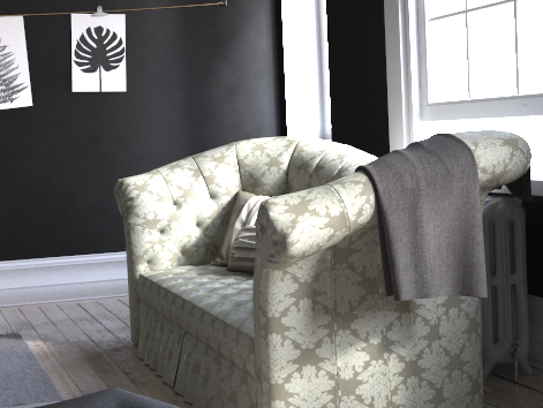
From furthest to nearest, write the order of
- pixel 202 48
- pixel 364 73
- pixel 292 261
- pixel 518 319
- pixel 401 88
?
1. pixel 202 48
2. pixel 364 73
3. pixel 401 88
4. pixel 518 319
5. pixel 292 261

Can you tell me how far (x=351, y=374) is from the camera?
3696 millimetres

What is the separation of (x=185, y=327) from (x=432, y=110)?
193 centimetres

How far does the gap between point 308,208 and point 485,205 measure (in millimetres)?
1524

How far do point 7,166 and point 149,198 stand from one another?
195 centimetres

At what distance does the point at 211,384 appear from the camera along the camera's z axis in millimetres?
4201

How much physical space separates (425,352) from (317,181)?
1.89 m

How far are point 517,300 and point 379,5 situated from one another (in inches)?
89.6

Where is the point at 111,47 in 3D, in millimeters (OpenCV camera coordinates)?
(-1177, -1149, 7425)

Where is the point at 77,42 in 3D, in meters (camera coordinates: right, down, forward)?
(-1.41, -1.18, 7.34)

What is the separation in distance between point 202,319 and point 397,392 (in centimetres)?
98

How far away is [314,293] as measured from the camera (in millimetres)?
3625

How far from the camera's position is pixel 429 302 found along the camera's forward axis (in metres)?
3.80

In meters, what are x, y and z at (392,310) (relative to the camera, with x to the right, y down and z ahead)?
(0.43, 0.38, 3.74)

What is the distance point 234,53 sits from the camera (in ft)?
25.5

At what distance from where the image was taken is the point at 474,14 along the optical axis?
17.3 ft

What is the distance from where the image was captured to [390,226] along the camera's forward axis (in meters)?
3.44

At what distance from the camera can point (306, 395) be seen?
12.0 feet

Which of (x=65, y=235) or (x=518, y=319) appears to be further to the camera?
(x=65, y=235)

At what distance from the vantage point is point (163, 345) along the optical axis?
499cm

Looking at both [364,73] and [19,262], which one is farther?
[19,262]

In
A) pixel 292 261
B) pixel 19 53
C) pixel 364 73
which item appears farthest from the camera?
pixel 19 53

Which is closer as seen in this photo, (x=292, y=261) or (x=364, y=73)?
(x=292, y=261)
